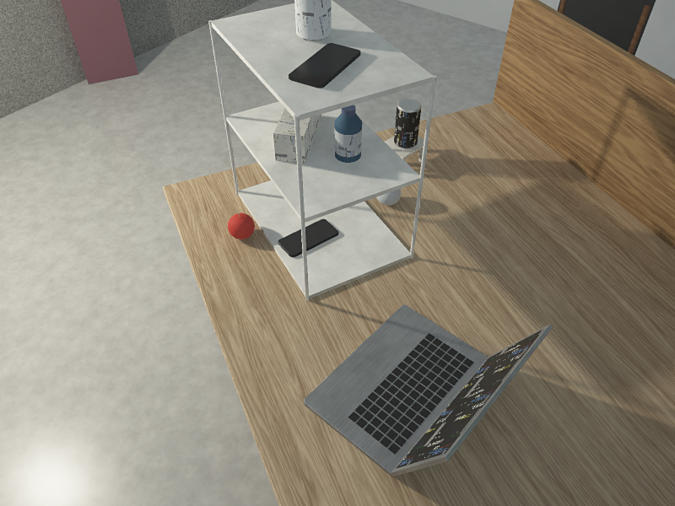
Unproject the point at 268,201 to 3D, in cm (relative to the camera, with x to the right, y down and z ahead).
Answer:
(-18.3, -13.6, 154.4)

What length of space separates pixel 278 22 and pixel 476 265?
2.338ft

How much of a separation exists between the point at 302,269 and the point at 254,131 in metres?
0.342

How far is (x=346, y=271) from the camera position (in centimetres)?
136.4

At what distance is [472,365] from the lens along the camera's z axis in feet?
3.864

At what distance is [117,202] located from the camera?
293.6 centimetres

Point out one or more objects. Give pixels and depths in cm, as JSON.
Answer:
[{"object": "phone", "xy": [313, 237], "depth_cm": 143.5}, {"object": "can", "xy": [407, 123], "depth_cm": 156.2}]

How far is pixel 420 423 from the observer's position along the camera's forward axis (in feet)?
3.562

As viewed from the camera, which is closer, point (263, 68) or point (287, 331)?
point (263, 68)

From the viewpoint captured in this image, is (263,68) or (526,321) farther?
(526,321)

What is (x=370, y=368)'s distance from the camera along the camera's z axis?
1172 millimetres

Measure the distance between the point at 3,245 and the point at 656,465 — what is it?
274.4 cm

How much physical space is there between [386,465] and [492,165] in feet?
3.178

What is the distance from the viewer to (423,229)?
58.36 inches

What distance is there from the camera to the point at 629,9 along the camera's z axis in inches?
106.60

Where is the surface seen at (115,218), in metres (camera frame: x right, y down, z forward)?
(-1.093, -0.172, 2.855)

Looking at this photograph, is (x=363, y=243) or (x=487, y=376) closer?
(x=487, y=376)

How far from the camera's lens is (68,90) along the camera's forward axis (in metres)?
3.724
